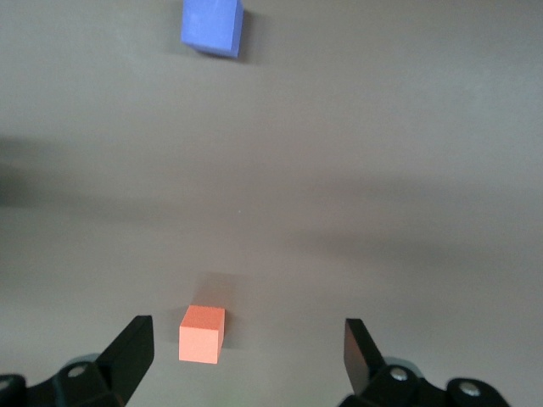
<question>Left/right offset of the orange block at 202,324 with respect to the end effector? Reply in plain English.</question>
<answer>The sideways correction needed to align the end effector with the orange block at 202,324 is 10 cm to the left.</answer>
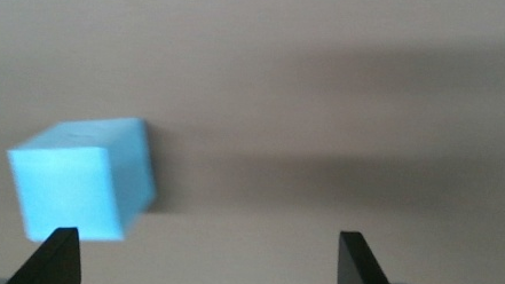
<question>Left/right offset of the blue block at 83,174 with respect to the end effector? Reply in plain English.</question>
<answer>The sideways correction needed to align the end effector with the blue block at 83,174 is 8 cm to the left.</answer>
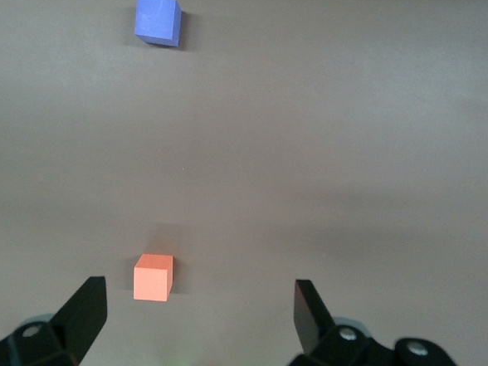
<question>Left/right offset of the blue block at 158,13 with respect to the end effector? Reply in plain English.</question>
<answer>The sideways correction needed to align the end effector with the blue block at 158,13 is 9 cm to the left.</answer>
